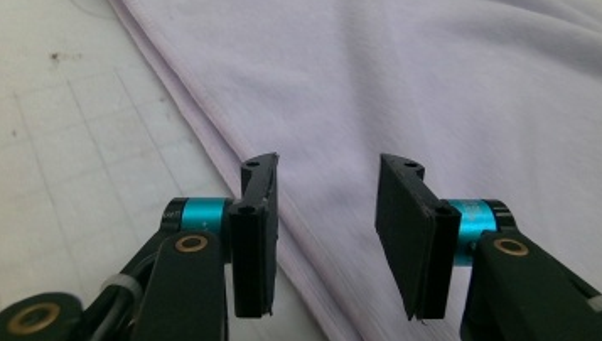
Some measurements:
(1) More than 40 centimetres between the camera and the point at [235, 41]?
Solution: no
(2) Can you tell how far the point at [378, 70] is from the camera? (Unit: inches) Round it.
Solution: The point at [378, 70] sits about 8 inches away.
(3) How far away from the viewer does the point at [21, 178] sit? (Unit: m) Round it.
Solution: Somewhere near 0.13 metres.
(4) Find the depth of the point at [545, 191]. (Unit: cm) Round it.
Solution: That's 18 centimetres.
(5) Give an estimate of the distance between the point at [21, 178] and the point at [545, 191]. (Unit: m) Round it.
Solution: ~0.22 metres
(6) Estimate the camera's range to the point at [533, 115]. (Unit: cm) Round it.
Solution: About 21 centimetres from the camera.
